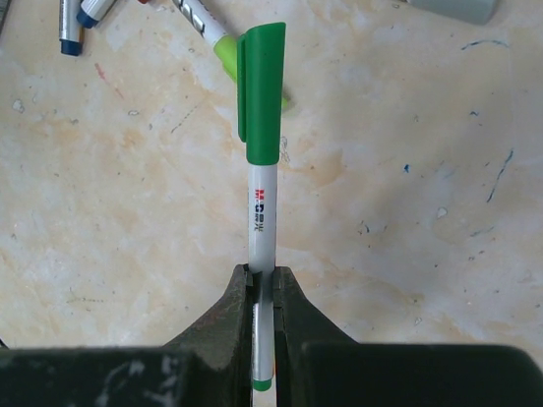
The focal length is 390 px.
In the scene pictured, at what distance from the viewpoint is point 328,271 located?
199 millimetres

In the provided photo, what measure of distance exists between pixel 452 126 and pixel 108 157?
0.186 metres

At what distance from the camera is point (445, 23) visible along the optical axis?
0.528ft

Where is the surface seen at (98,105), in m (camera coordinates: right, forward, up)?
(-0.099, 0.224, 0.056)

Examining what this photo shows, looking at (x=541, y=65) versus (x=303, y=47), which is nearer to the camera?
(x=541, y=65)

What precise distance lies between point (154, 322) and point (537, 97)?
23.5 centimetres

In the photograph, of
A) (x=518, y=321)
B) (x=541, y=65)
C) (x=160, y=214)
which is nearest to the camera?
(x=541, y=65)

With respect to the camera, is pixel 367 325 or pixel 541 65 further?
pixel 367 325

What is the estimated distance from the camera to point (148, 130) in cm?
21.7

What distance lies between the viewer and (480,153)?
0.166 m

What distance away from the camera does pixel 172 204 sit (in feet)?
0.727

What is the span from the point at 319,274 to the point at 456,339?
0.244ft

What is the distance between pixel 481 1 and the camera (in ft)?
0.482

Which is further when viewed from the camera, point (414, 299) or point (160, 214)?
point (160, 214)

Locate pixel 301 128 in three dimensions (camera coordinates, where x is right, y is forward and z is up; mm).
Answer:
(15, 189, 36)

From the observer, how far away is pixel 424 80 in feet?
0.549

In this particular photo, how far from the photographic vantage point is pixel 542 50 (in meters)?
0.152

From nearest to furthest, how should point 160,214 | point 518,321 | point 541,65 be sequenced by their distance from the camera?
1. point 541,65
2. point 518,321
3. point 160,214

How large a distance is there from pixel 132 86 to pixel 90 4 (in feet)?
0.142

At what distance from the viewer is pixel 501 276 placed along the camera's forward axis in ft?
0.565

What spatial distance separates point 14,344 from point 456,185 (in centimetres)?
32.8

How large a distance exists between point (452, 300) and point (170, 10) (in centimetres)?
20.1

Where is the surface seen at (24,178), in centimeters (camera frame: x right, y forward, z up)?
(-16.2, 25.5, 1.6)
